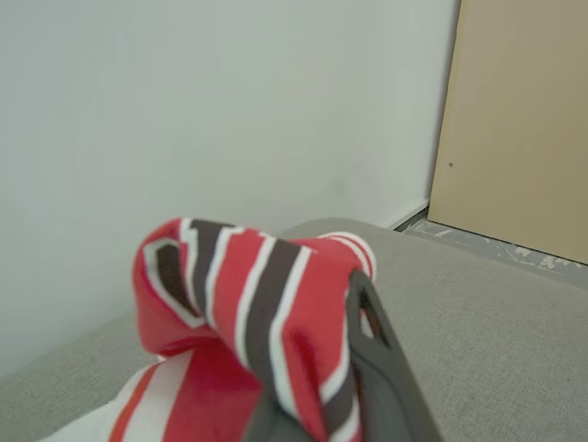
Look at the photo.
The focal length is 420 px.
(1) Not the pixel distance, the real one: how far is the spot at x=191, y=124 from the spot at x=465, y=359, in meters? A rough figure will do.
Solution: 0.43m.
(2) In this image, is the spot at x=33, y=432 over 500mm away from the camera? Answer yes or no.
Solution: No.
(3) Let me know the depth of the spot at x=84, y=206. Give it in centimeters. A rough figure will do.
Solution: 49cm.
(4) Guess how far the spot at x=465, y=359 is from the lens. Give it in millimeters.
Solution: 353mm.
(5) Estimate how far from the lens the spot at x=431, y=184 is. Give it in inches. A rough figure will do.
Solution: 47in.
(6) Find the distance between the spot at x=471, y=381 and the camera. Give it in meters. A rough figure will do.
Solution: 0.33m.
